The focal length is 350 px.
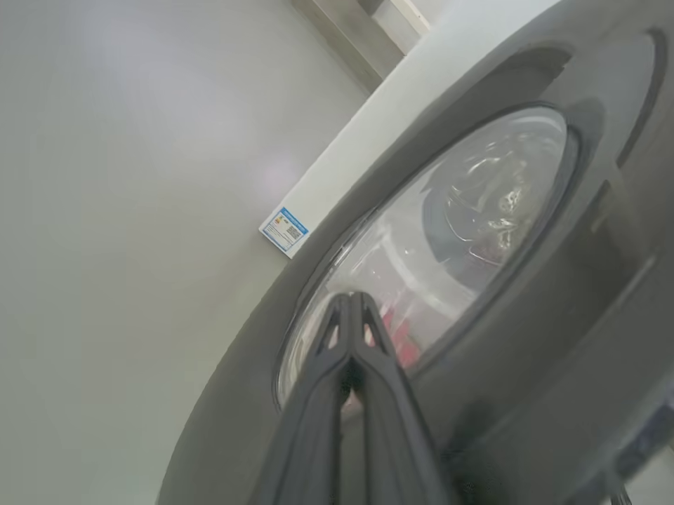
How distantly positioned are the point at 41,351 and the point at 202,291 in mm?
264

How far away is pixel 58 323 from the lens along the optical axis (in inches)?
21.55

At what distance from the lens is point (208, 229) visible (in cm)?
77.2

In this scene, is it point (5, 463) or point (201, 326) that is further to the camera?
point (201, 326)

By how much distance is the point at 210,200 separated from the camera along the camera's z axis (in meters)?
0.805

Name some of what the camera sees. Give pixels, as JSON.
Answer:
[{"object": "door", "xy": [533, 337]}]

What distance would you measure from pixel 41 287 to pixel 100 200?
0.193 meters

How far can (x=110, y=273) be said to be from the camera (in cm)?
62.4

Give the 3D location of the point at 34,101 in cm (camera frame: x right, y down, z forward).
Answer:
(-60.4, -30.2, 67.0)

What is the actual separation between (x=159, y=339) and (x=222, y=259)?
8.16 inches

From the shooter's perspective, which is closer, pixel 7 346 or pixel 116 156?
pixel 7 346

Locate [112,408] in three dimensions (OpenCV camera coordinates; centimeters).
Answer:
(-34.5, 24.1, 53.7)

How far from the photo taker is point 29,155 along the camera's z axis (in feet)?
2.054

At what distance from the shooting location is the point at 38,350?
1.696ft

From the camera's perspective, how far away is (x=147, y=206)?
0.715 meters

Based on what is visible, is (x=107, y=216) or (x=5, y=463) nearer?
(x=5, y=463)

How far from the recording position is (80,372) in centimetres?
53.5

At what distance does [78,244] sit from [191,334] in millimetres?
254
